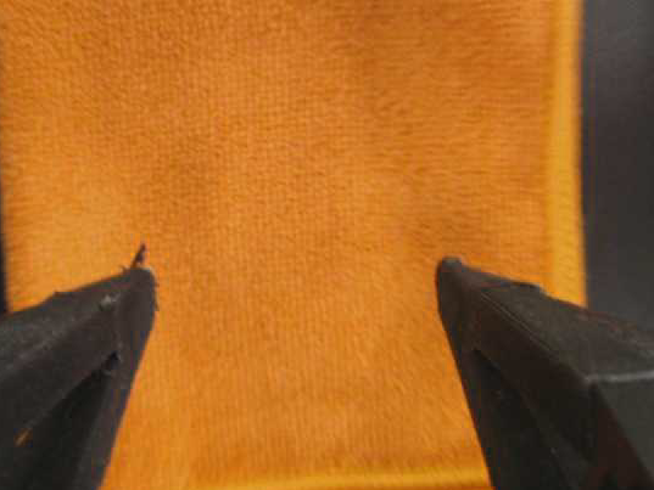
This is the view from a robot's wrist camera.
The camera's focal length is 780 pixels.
what depth is pixel column 358, row 167 at
Report lengths in m. Format: JSON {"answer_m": 0.186}
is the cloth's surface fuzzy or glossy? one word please fuzzy
For the towel located at column 301, row 179 and pixel column 49, row 342, whose distance to the camera is larger? Format: JSON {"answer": "towel located at column 301, row 179"}
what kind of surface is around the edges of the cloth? it's a plain, dark surface.
Quick sanity check: pixel column 261, row 224 more than 0.1 metres out from the camera? Format: JSON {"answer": true}
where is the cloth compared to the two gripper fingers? the cloth is under the gripper fingers and fills the space between them.
depth of pixel column 127, row 33
Report lengths in m. Format: JSON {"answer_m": 0.181}
